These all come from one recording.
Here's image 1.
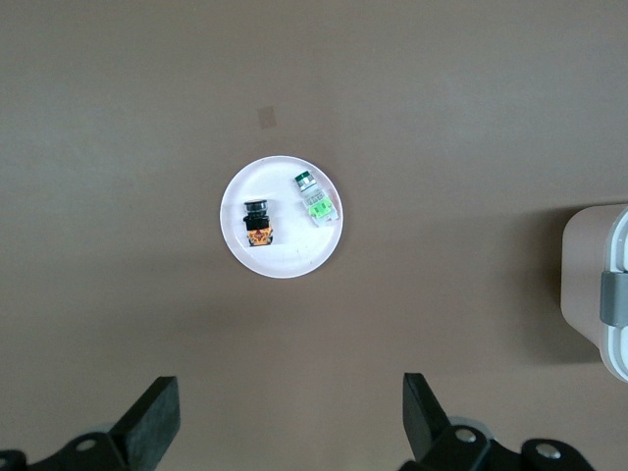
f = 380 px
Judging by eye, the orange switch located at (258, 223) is 56 centimetres from the camera.
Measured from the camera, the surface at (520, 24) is 53 centimetres away.
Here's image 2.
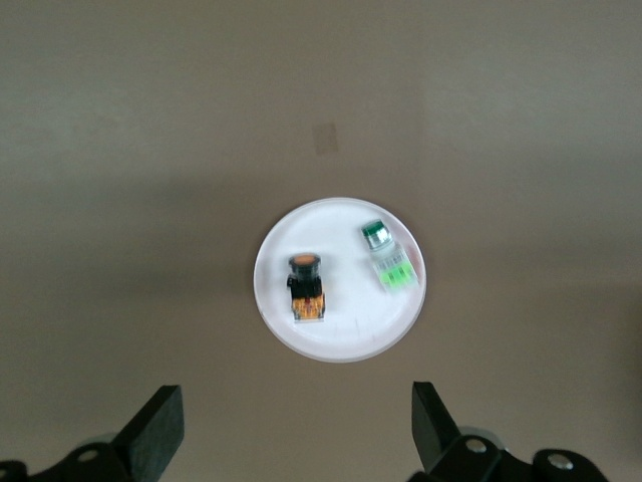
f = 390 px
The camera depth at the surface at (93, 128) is 39 centimetres.
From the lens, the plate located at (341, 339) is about 45 centimetres away.
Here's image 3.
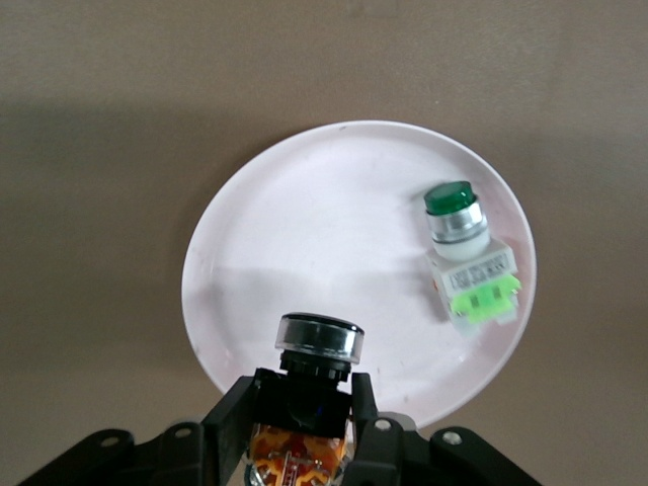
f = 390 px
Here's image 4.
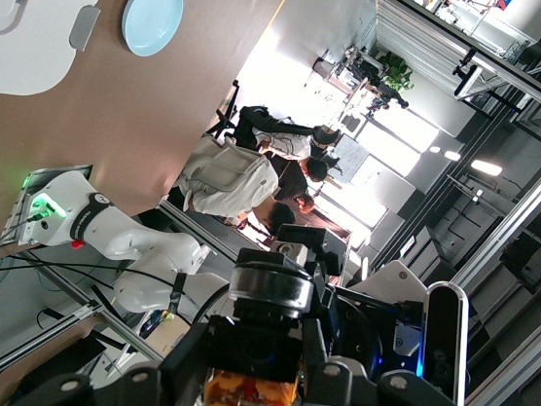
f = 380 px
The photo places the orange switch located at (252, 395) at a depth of 15 centimetres.
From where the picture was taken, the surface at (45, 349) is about 157 centimetres away.
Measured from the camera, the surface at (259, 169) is 210 centimetres away.
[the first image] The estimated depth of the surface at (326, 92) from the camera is 55 centimetres.
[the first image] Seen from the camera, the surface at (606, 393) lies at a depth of 61 centimetres.
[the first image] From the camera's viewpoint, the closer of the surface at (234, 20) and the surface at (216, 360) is the surface at (234, 20).
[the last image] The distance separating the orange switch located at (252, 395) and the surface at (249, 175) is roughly 195 centimetres.
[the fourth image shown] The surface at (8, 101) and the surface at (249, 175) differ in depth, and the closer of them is the surface at (8, 101).
